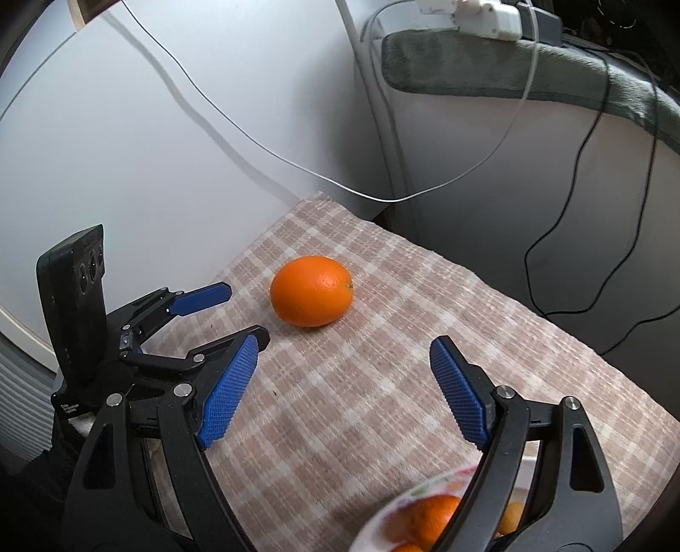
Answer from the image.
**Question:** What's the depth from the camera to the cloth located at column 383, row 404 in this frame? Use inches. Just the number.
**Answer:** 7.2

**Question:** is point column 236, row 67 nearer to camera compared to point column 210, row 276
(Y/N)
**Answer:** Y

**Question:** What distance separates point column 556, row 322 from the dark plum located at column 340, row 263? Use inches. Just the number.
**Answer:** dark plum not visible

